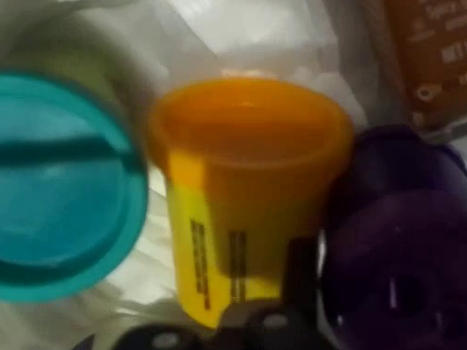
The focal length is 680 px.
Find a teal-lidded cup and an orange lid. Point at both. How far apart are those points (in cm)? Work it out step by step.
Teal-lidded cup: at (14, 217), depth ≈ 14.2 cm
Orange lid: at (247, 133), depth ≈ 16.4 cm
Difference in the image plane ≈ 5.0 cm
Depth difference = 16.4 - 14.2 = 2.2 cm
Total distance = √(difference in the image plane² + depth difference²) = √(5.0² + 2.2²) = 5.5 cm
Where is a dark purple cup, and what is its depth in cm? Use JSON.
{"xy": [421, 272], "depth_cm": 15.3}
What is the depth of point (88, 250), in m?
0.148
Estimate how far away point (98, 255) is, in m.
0.146
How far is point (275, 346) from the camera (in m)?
0.114
